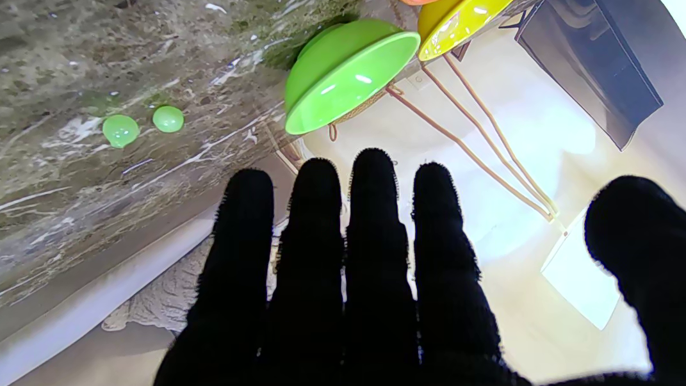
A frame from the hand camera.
**Question:** how far away is pixel 669,122 from the camera in this shot
[centimeters] A rough figure will do. Answer in JSON.
**Answer:** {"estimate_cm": 99}

**Question:** Report the point-to-point distance between pixel 430,50 and pixel 232,134. [centimeters] A rough figure will do. Answer in JSON.
**Answer:** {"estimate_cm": 25}

**Question:** From the camera, how far is pixel 64,214 (centimeters)? A rough figure will do. Answer in JSON.
**Answer:** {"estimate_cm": 34}

